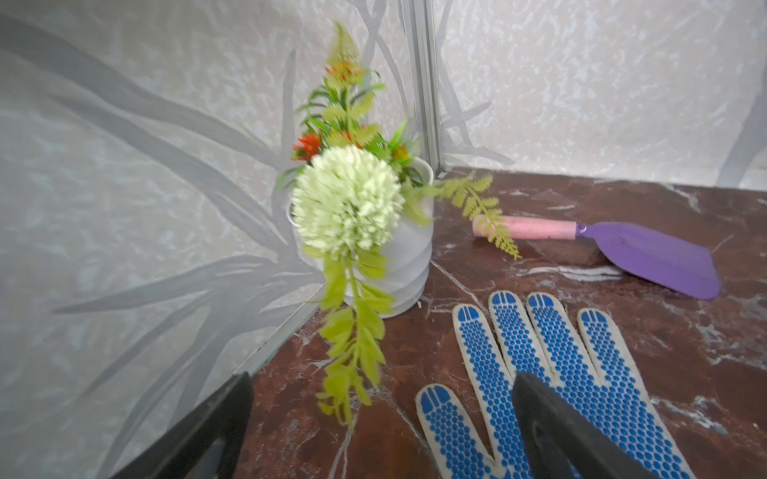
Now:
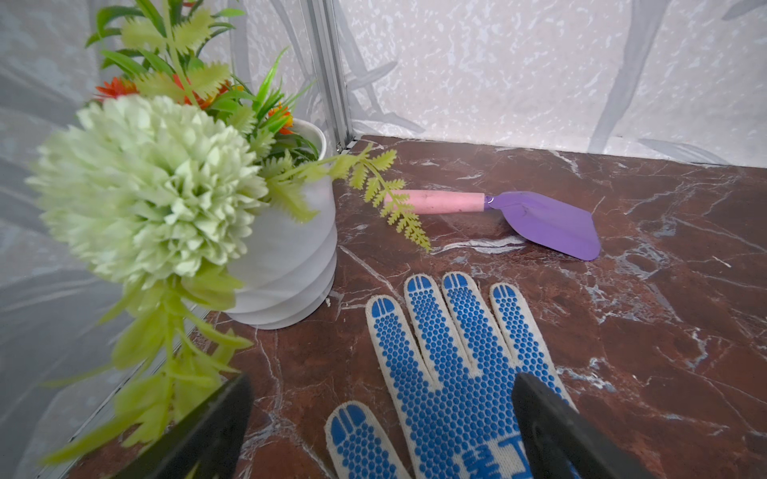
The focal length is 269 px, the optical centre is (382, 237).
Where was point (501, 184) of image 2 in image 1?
[598, 215]
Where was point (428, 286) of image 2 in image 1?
[512, 302]
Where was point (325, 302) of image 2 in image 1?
[417, 304]
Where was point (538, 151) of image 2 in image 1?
[645, 184]
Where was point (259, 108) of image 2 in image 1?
[391, 149]
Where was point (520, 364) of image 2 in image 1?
[607, 384]
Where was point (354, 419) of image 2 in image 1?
[440, 397]
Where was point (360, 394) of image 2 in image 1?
[445, 380]
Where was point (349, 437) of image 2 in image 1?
[435, 410]
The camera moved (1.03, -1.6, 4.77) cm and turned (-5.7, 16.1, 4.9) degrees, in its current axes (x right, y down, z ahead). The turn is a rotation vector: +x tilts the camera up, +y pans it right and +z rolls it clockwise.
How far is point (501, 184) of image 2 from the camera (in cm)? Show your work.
Same point in image 1: (598, 215)
Lens distortion: small
With the camera's turn undone = (598, 215) rotated by (5.7, -16.1, -4.9) degrees = (493, 180)
Parallax in x = 493 - 501 = -8 px, too small to triangulate
Estimated depth ≈ 31.9 cm
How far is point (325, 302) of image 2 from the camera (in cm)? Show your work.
Same point in image 1: (417, 304)
Lens distortion: small
With the camera's turn undone = (417, 304) rotated by (5.7, -16.1, -4.9) degrees = (345, 276)
Parallax in y = 276 - 302 = -26 px
Pixels from centre = 276 - 237 = 39 px
Depth = (focal length · move down - pixels from centre · move ahead) / parallax = (269 · (-1.6) - 39 · 4.77) / (-26) = (-430.4 - 186.03) / (-26) = -616.43 / (-26) = 23.7 cm
